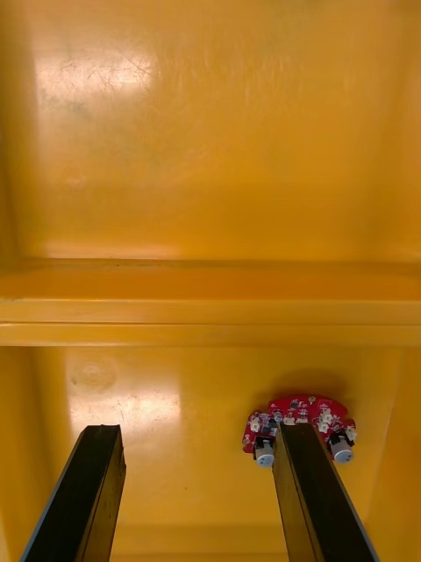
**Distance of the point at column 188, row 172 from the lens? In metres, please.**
0.234m

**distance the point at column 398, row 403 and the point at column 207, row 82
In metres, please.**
0.290m

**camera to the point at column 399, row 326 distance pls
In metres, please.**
0.198m

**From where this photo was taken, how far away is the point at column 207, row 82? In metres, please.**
0.218m

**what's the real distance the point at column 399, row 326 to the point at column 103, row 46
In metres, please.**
0.245m

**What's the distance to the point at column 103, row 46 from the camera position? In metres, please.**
0.211m

